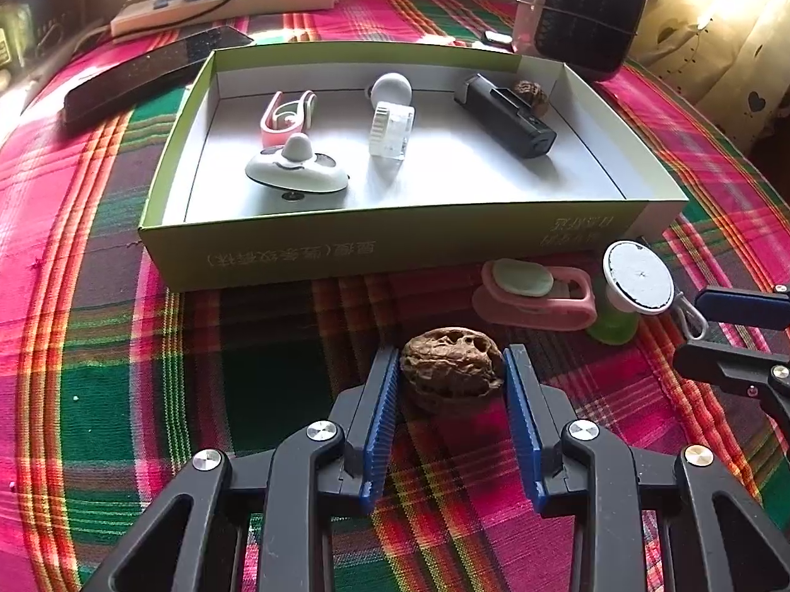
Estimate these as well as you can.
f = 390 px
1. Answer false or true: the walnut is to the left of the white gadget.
False.
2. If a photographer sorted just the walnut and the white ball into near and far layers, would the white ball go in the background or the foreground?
The background.
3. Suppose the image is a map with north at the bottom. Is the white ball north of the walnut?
No.
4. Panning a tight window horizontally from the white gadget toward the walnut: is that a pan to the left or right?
Right.
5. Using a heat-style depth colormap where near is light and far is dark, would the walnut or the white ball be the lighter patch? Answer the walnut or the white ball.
The walnut.
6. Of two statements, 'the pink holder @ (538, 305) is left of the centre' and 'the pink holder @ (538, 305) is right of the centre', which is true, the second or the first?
The second.
